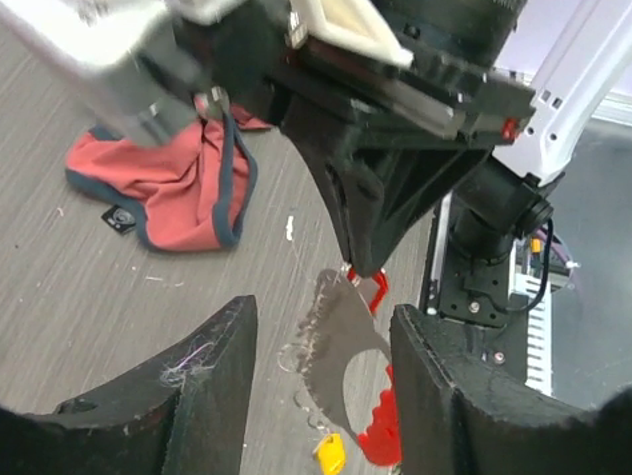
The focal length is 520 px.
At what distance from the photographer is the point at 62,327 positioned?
19.41 inches

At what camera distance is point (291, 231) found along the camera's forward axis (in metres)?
0.569

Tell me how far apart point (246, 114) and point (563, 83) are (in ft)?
1.174

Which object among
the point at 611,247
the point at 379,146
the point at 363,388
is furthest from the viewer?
the point at 611,247

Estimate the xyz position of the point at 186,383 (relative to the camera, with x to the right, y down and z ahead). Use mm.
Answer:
(-21, 24, 86)

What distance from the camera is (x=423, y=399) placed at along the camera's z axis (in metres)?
0.097

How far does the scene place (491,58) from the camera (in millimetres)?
150

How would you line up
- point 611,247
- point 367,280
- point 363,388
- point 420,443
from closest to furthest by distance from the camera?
1. point 420,443
2. point 367,280
3. point 363,388
4. point 611,247

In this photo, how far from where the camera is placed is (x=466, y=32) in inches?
5.49

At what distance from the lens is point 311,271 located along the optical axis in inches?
21.37

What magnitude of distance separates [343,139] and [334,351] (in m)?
0.172

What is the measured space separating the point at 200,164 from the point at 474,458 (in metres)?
0.549

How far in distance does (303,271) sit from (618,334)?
12.95 inches

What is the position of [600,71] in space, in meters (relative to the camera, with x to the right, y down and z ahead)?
(0.206, -0.120, 0.372)

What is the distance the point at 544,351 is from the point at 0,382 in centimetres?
50.7

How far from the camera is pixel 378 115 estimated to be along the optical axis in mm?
125

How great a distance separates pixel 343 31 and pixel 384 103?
2.2 centimetres

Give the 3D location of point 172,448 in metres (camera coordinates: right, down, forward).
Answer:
(-0.020, 0.029, 0.072)

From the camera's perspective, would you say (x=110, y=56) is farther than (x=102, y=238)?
No

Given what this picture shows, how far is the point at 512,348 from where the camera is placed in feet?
1.658

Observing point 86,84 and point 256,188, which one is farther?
point 256,188

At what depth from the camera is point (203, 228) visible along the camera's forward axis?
0.525m

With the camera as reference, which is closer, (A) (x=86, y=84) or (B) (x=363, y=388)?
(A) (x=86, y=84)
